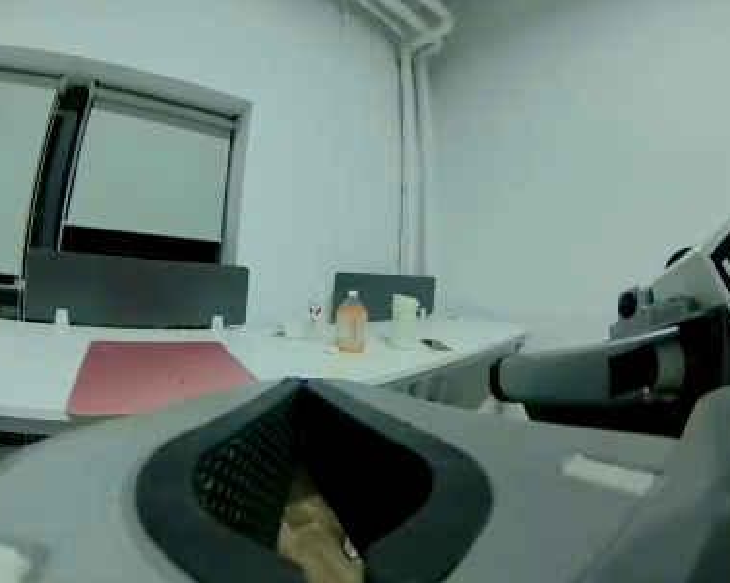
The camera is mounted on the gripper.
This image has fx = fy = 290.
In this image, the depth of pixel x=529, y=31 is roughly 133.4 cm.
In this image, the depth of the red slab at x=161, y=374 is roughly 54.7 cm.
In this image, the depth of pixel x=217, y=277 is roughly 97.9 cm.
In this image, the depth of pixel x=115, y=101 is roughly 76.7 cm.
In this image, the depth of pixel x=101, y=90 is roughly 70.2 cm.
In this image, the depth of pixel x=99, y=198 is roughly 81.4 cm.
